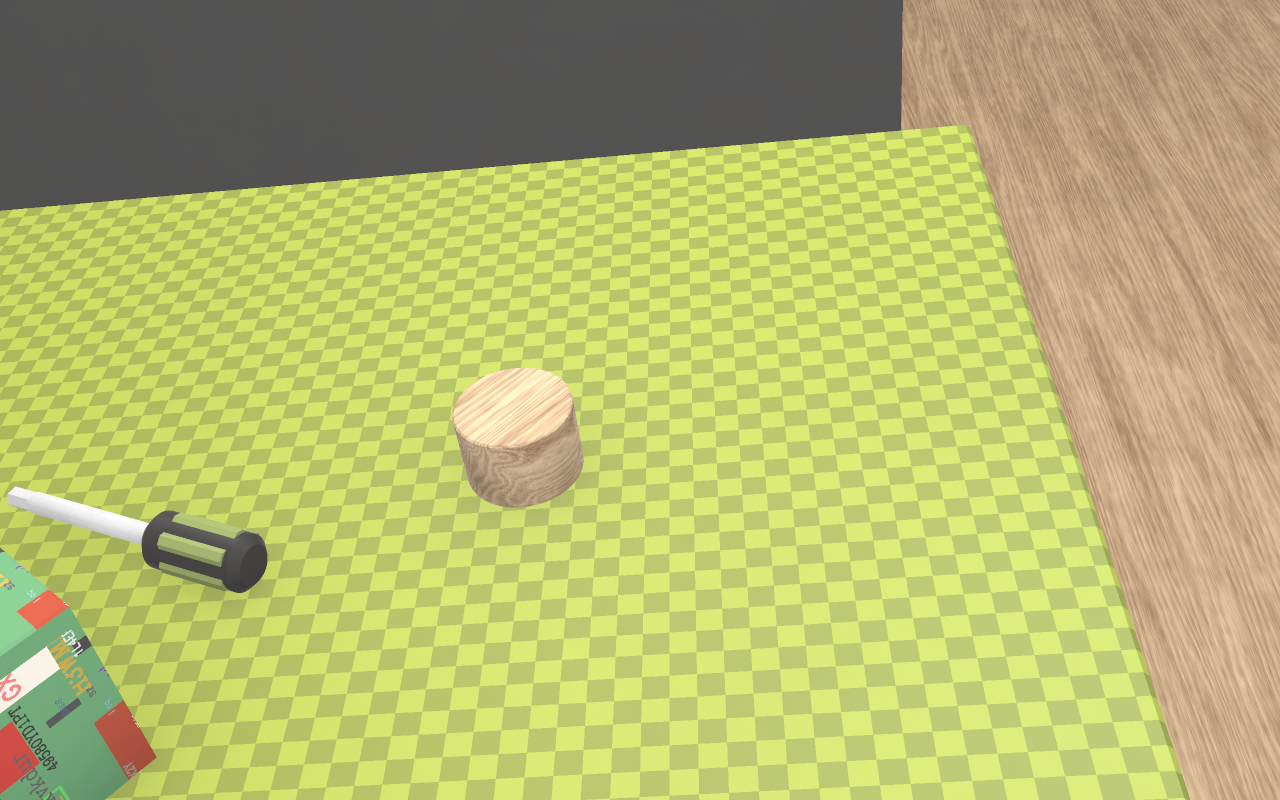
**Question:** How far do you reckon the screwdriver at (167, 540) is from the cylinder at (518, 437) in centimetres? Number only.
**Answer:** 12

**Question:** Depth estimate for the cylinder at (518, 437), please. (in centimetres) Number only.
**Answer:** 45

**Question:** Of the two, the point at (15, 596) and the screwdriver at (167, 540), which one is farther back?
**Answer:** screwdriver at (167, 540)

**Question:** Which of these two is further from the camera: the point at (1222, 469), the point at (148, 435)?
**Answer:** point at (1222, 469)

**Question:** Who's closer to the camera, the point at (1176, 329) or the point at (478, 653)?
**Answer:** point at (478, 653)

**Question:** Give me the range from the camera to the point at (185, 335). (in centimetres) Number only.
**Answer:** 57

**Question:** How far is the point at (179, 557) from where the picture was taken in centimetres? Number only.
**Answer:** 44

